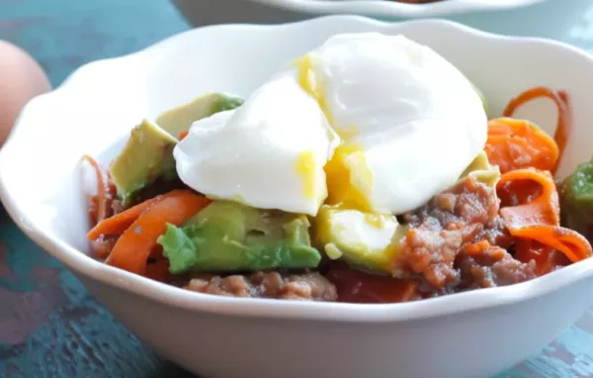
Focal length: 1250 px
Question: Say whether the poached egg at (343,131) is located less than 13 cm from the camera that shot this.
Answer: no

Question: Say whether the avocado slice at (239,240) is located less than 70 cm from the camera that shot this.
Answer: yes

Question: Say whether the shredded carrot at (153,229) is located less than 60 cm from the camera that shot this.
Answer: yes

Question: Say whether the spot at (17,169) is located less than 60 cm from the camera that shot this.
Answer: yes

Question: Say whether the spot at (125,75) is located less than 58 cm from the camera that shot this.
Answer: yes

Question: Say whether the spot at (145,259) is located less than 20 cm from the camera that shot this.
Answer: no

